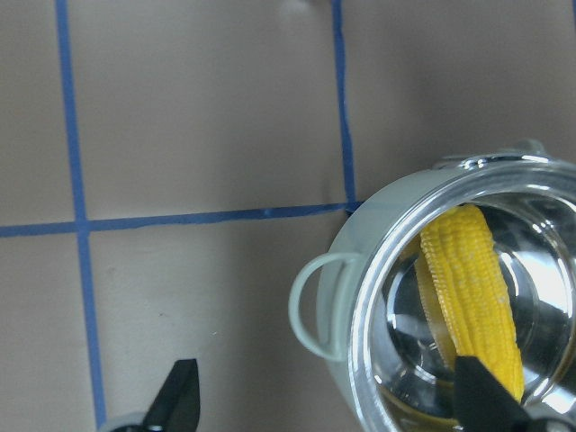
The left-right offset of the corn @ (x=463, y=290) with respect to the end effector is 12 centimetres to the right.
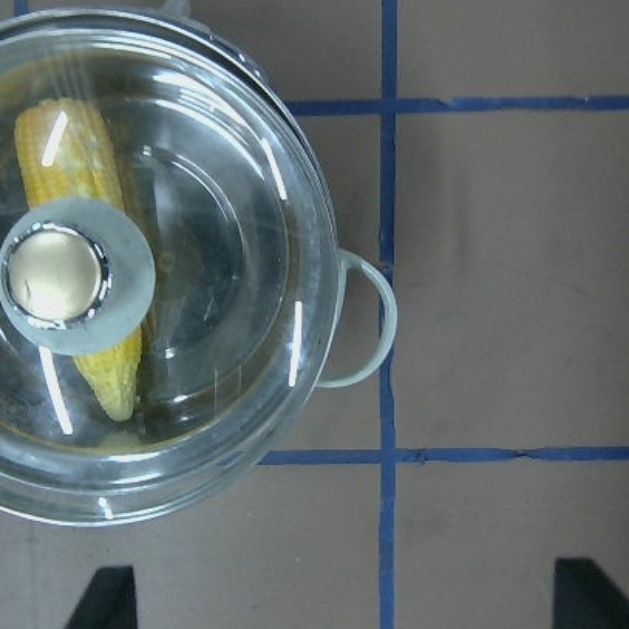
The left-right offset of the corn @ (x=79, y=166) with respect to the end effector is 13 centimetres to the left.
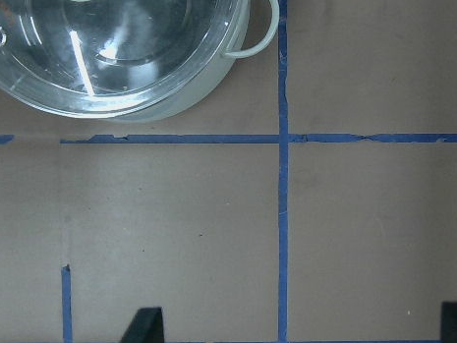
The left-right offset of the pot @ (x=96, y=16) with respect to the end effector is 16 centimetres to the left.
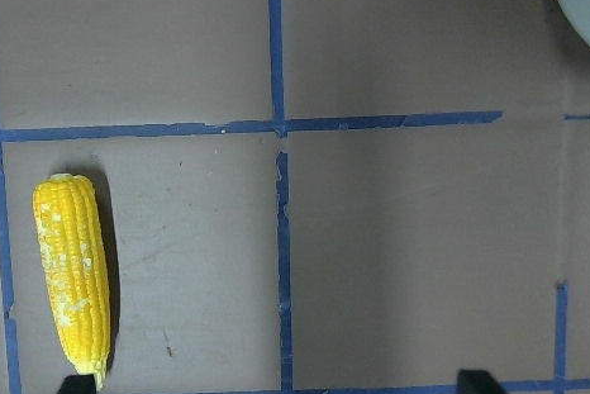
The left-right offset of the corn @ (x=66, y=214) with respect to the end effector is 14 centimetres to the left.
